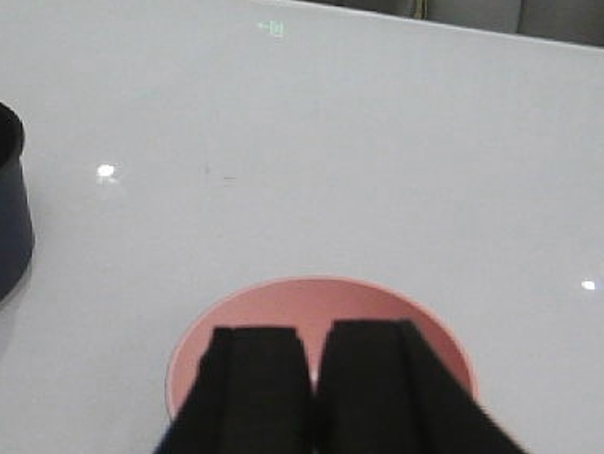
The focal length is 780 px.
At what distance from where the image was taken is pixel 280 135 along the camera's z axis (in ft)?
2.141

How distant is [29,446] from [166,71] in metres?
0.445

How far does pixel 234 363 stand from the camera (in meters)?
0.105

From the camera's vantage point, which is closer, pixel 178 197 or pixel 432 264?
pixel 432 264

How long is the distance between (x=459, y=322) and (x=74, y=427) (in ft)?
0.727

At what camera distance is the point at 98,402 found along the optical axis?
16.20 inches

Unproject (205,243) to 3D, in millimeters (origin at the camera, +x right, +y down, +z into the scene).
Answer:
(-64, 11, 525)

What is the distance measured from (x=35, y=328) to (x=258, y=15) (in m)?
0.535

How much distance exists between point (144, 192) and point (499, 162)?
0.277 m

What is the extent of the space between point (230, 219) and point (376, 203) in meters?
0.106

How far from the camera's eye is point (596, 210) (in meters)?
0.572

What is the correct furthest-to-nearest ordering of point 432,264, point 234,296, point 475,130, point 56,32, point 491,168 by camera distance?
point 56,32 > point 475,130 > point 491,168 > point 432,264 > point 234,296

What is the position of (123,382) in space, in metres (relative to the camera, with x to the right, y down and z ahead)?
(-0.094, 0.082, 0.423)

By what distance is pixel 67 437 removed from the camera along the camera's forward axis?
1.289 ft

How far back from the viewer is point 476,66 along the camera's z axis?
780 mm

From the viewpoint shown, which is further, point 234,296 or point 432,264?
point 432,264

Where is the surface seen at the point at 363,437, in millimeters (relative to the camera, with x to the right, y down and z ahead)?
(7, 24, 93)

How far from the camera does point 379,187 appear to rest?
0.589 meters

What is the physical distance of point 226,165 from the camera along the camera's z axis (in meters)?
0.609

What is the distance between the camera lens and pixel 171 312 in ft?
1.539

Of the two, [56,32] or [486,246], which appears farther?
[56,32]

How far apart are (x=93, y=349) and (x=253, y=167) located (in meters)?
0.216

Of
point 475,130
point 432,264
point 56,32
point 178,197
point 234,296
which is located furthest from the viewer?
point 56,32
